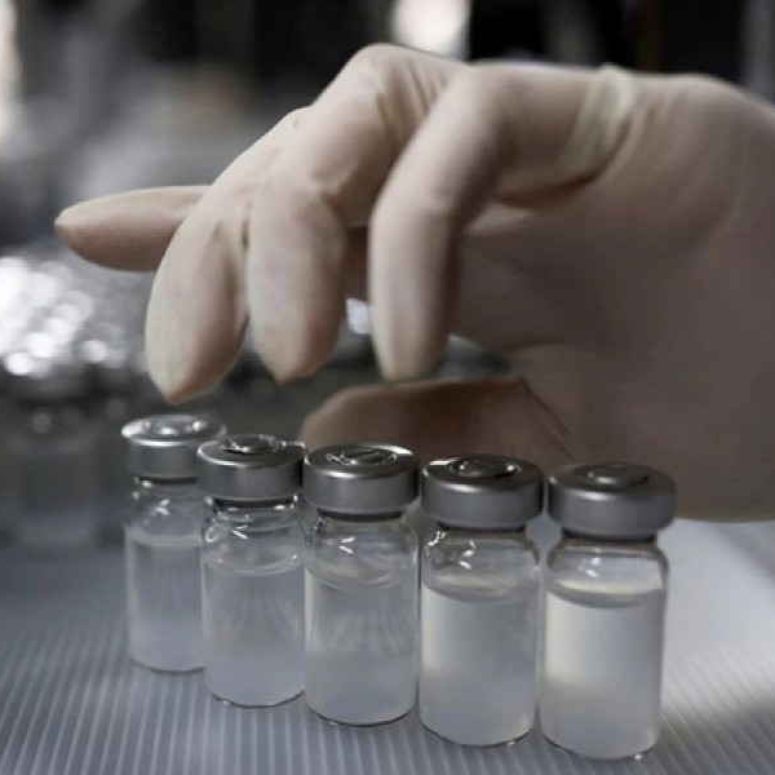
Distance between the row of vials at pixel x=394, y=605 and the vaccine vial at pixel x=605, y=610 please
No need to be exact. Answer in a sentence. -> That's roughly 1 inch.
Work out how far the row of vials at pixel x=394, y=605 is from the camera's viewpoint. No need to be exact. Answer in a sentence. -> I'd say 8 inches.
